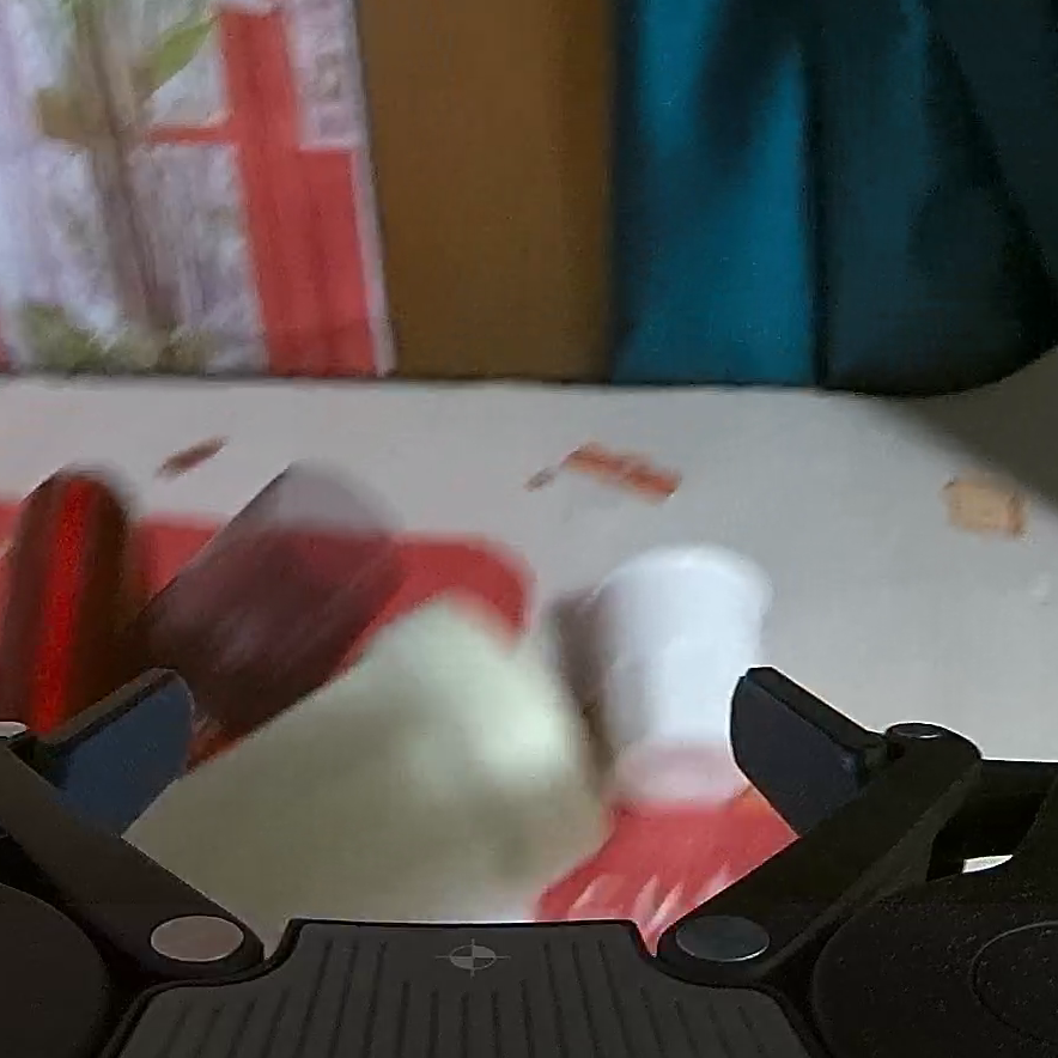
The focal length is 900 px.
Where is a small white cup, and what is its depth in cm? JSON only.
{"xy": [679, 649], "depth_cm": 26.7}
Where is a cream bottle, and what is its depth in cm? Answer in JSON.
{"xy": [385, 768], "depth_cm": 20.7}
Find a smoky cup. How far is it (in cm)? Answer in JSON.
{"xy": [278, 601], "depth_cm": 30.2}
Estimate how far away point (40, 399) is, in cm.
57.0
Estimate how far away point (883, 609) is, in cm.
34.2
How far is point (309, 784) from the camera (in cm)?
20.6
